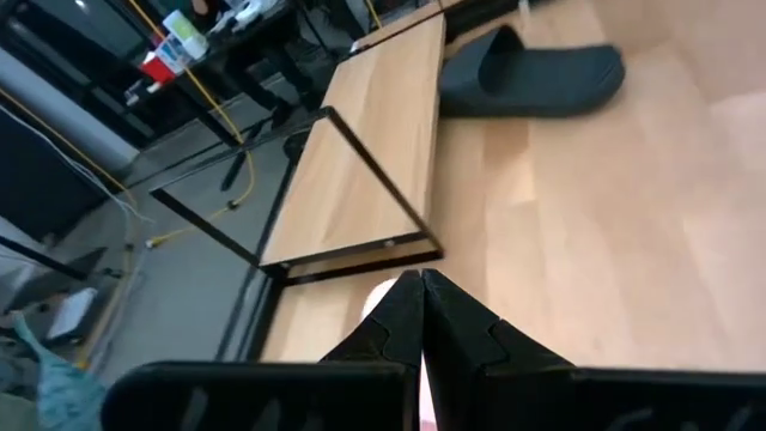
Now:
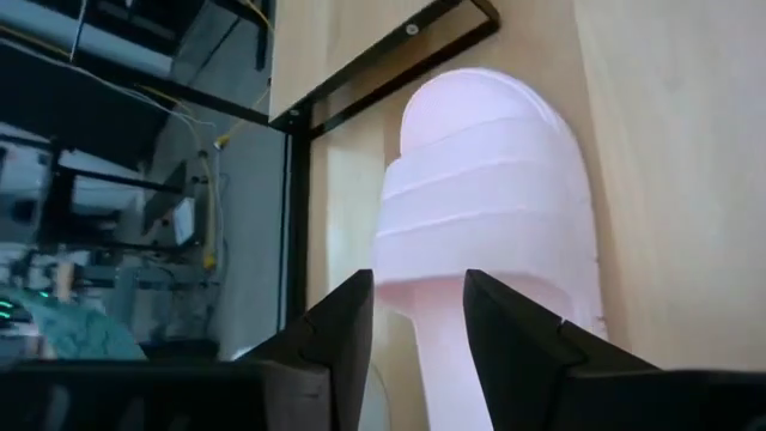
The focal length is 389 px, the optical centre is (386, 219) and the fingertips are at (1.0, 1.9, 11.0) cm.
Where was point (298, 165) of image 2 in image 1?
[269, 304]
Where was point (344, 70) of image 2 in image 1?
[334, 251]
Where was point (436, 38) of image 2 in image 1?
[401, 251]
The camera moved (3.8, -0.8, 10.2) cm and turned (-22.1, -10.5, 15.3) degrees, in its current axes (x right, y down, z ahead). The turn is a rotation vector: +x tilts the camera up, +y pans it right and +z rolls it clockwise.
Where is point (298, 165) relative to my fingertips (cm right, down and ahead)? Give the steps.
Same point in image 1: (269, 304)
Lens distortion: small
With the camera's turn undone = (269, 304) rotated by (22.1, 10.5, -15.3) degrees = (350, 170)
Shift in x = 350 - 298 = 52 px
Pixels from centre = 350 - 386 = -36 px
Depth = (focal length * move right - pixels from centre * move ahead) / shift = (389 * 3.8 - (-36) * 10.2) / 52 = (1478.2 - (-367.2)) / 52 = 1845.4 / 52 = 35.5 cm
Right of the camera = (x - centre x) * depth / focal length = (298 - 386) * 35.5 / 389 = -8.0 cm
Down from the camera = (y - centre y) * depth / focal length = (165 - 219) * 35.5 / 389 = -4.9 cm
Offset = (right, down, depth) - fingertips = (-8.0, -4.9, 35.5) - (1.0, 1.9, 11.0) = (-9.0, -6.8, 24.5) cm
Between the fingers? no
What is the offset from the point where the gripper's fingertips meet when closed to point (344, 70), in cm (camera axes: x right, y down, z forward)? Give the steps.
Same point in image 1: (334, 251)
Lens distortion: small
With the camera's turn undone = (334, 251) rotated by (22.1, 10.5, -15.3) degrees = (395, 102)
Shift in x = 395 - 344 = 51 px
Pixels from centre = 395 - 386 = 9 px
Depth = (focal length * move right - pixels from centre * move ahead) / shift = (389 * 3.8 - 9 * 10.2) / 51 = (1478.2 - 91.8) / 51 = 1386.4 / 51 = 27.2 cm
Right of the camera = (x - centre x) * depth / focal length = (344 - 386) * 27.2 / 389 = -2.9 cm
Down from the camera = (y - centre y) * depth / focal length = (70 - 219) * 27.2 / 389 = -10.4 cm
Offset = (right, down, depth) - fingertips = (-2.9, -10.4, 27.2) - (1.0, 1.9, 11.0) = (-3.9, -12.3, 16.2) cm
Between the fingers? no
